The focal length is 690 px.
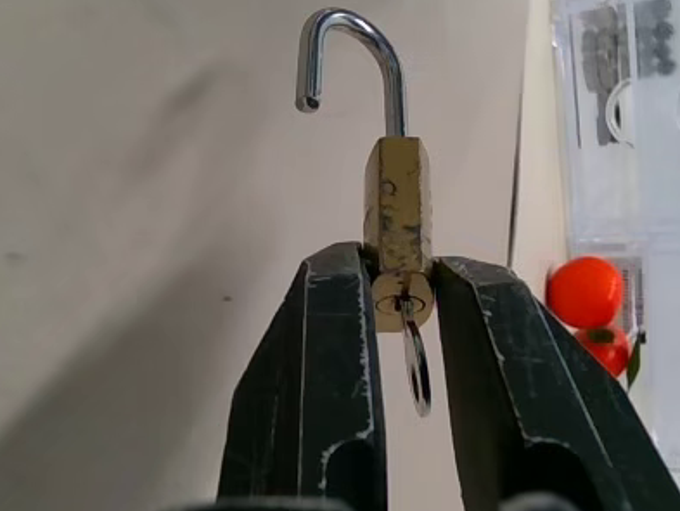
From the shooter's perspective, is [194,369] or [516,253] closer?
[194,369]

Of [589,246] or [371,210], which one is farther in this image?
[589,246]

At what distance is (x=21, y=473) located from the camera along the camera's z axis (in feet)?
0.288

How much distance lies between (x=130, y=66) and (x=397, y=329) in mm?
58

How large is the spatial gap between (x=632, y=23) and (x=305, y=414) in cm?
41.2

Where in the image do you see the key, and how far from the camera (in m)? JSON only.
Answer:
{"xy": [402, 302], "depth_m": 0.102}

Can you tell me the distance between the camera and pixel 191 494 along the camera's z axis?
0.114m

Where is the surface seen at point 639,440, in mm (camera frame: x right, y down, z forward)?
(28, 17, 62)

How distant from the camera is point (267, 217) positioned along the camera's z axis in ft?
0.445

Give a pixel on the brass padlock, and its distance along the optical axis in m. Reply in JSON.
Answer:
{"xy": [398, 217], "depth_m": 0.101}

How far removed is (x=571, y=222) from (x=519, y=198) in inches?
4.86

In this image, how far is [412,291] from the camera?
0.332 feet

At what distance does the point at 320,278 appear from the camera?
0.298ft

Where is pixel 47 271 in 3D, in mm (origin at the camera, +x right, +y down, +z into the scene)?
(-39, 2, 91)

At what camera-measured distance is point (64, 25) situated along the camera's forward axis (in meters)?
0.095

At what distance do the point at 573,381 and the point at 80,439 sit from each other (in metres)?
0.067

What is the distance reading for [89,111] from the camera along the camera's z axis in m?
0.098

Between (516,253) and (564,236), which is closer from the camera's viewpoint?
(516,253)

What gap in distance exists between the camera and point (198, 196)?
0.389 feet
